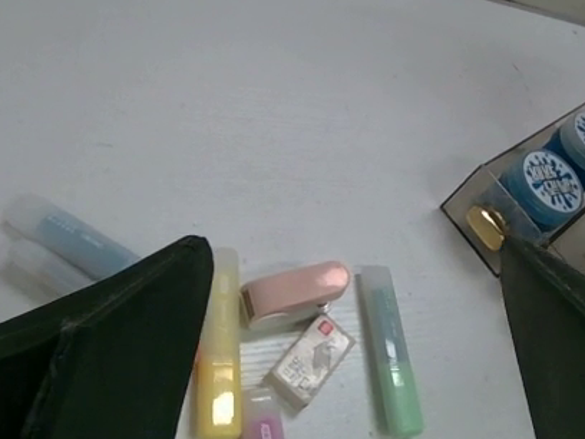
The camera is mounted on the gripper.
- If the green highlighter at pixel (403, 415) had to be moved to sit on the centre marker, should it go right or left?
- left
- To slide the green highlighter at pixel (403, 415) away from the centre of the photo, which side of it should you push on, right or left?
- left
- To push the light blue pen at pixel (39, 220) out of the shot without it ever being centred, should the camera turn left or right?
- right
